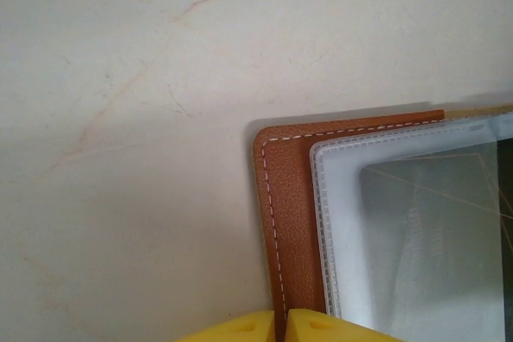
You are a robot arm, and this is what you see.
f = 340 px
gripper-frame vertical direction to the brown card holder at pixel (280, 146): up
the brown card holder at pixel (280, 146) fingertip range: 0.048m
